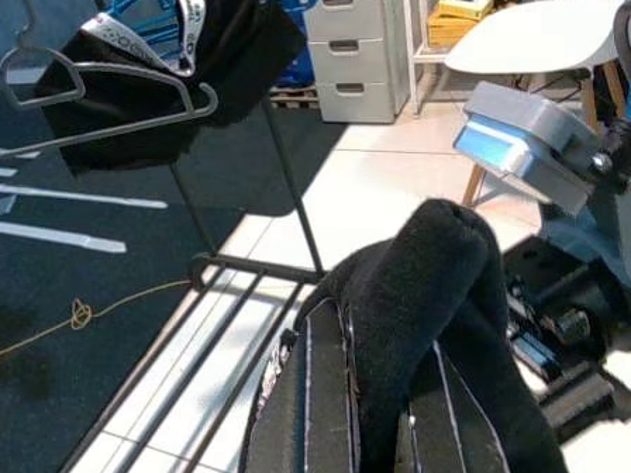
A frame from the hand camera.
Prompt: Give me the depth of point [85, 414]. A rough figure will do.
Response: About 114 cm.

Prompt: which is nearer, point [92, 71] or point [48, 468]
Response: Point [92, 71].

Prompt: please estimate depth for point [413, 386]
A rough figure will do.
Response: About 8 cm.

